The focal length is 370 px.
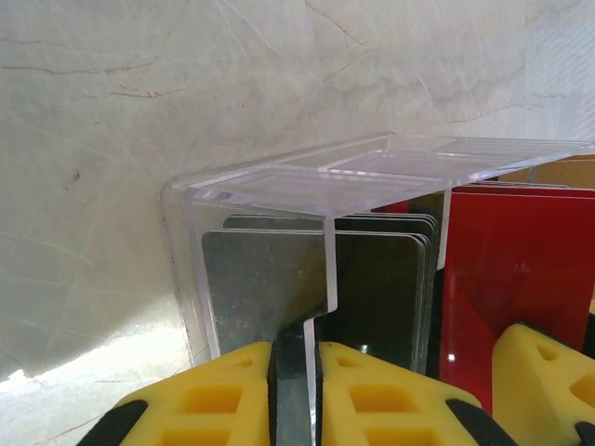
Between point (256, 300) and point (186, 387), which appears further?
point (256, 300)

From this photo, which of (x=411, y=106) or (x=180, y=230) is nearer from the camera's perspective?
(x=180, y=230)

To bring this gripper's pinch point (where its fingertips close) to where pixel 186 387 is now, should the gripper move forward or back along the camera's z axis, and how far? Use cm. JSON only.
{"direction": "back", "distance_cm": 2.6}

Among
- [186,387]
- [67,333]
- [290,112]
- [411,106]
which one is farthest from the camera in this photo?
[411,106]

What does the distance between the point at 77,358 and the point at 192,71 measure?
0.079 metres

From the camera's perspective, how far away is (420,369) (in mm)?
96

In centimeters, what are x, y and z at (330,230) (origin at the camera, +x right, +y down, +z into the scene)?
(0.9, 0.2, 8.7)

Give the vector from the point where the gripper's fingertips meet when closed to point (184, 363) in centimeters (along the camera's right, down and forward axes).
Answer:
(-3.4, 0.8, 2.0)

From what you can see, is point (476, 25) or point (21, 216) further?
point (476, 25)

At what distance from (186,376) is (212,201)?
1.84 inches

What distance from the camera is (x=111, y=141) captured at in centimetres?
8.5

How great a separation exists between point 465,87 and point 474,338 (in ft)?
0.402

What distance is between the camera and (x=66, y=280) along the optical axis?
86 millimetres

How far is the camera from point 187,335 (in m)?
0.111

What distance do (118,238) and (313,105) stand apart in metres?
0.072

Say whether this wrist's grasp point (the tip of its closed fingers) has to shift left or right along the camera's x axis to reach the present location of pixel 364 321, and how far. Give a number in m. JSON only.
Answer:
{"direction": "right", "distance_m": 0.017}

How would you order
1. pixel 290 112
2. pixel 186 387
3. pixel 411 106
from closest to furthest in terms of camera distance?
1. pixel 186 387
2. pixel 290 112
3. pixel 411 106

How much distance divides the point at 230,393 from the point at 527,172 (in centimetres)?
10.9

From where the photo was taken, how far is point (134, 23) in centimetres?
8.2

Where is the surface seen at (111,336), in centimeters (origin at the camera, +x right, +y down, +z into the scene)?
(-4.8, 3.0, 9.6)

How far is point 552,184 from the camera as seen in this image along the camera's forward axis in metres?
0.108

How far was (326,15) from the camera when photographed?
4.49 inches

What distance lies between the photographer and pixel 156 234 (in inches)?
3.84

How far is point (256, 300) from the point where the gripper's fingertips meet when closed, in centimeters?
1.9

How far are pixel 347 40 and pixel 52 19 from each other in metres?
0.085

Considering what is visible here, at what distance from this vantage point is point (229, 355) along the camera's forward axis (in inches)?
3.13

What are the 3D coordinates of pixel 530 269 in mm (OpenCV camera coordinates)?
(65, 13, 99)
